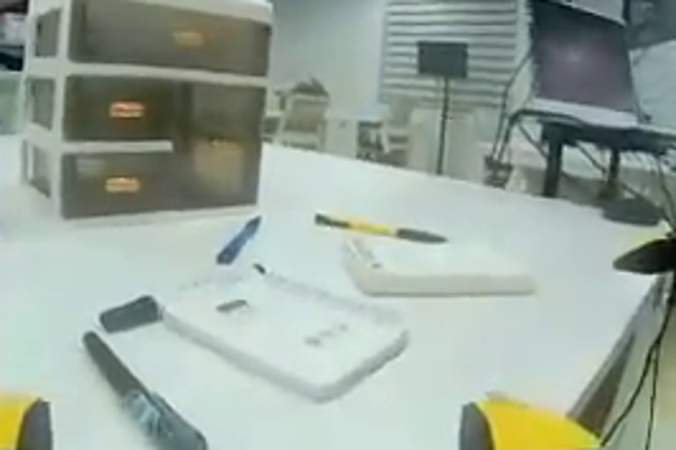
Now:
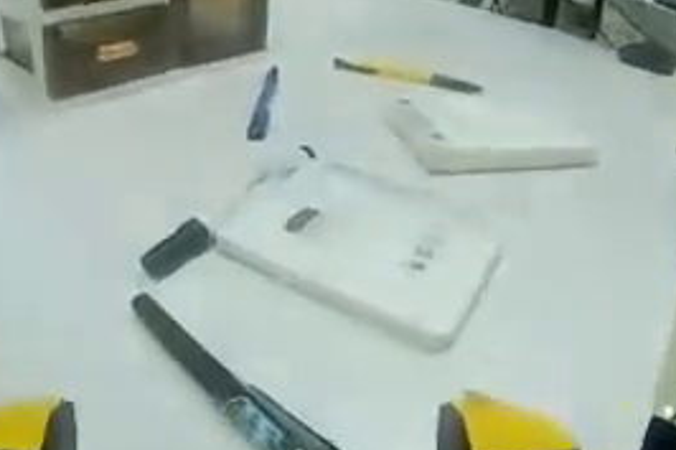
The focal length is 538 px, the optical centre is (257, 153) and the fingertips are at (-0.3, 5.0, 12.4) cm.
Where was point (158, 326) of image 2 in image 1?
[98, 353]
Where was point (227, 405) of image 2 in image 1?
[127, 399]
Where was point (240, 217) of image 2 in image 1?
[184, 300]
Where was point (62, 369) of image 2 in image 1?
[19, 367]
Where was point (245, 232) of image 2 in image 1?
[183, 308]
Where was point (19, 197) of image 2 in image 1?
[21, 275]
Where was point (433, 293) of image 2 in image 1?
[325, 359]
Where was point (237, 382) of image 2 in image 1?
[142, 388]
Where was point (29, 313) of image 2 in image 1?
[6, 335]
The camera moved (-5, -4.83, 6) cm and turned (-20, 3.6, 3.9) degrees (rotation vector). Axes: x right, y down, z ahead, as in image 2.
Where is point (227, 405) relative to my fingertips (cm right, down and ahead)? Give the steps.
Same point in image 1: (127, 399)
Lens distortion: large, but it has little effect on this depth
Without the rotation = (127, 399) rotated by (20, -3.6, -3.9) degrees = (114, 207)
Shift in y = 207 - 405 = -198 px
Pixels from centre = 207 - 153 = 54 px
Depth = (focal length * move down - pixels from centre * move ahead) / shift = (538 * (-4.83) - 54 * 6) / (-198) = (-2598.54 - 324) / (-198) = -2922.54 / (-198) = 14.8 cm
Right of the camera ~ -0.9 cm
Down from the camera ~ 7.6 cm
From the fingertips = (right, down, depth) - fingertips = (-0.9, 7.6, 14.8) - (-0.3, 5.0, 12.4) = (-0.6, 2.6, 2.4) cm
Is that point where the fingertips would close? no
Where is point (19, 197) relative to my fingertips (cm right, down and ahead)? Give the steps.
Same point in image 1: (21, 275)
Lens distortion: too large to triangulate
Depth ~ 27.2 cm
Right of the camera ~ -13.0 cm
Down from the camera ~ 2.4 cm
From the fingertips = (right, down, depth) - fingertips = (-13.0, 2.4, 27.2) - (-0.3, 5.0, 12.4) = (-12.7, -2.6, 14.8) cm
Is that point where the fingertips would close? no
